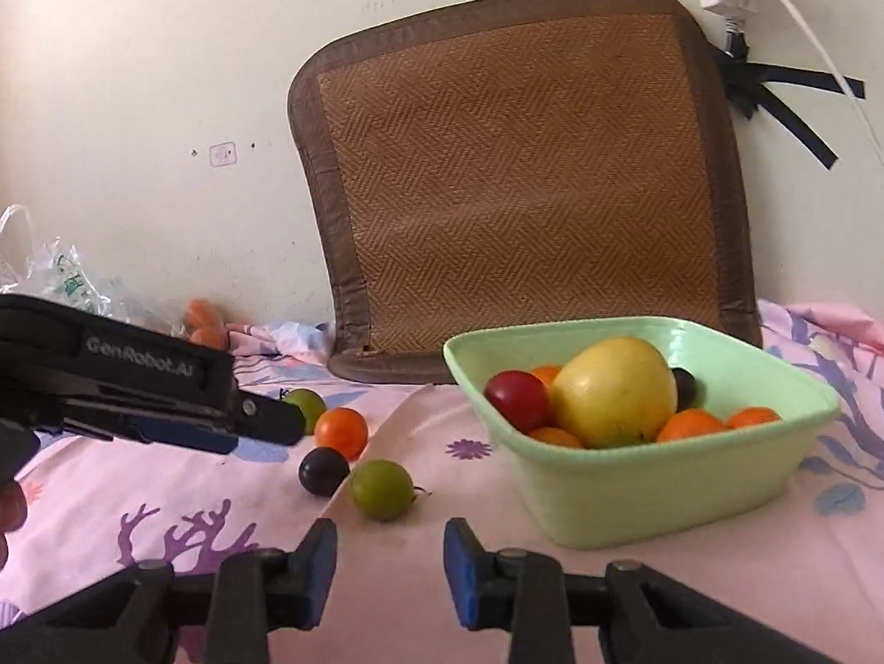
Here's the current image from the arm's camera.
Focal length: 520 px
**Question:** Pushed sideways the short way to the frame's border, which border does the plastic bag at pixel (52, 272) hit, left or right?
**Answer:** left

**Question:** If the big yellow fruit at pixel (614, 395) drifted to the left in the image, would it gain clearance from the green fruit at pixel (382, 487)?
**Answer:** no

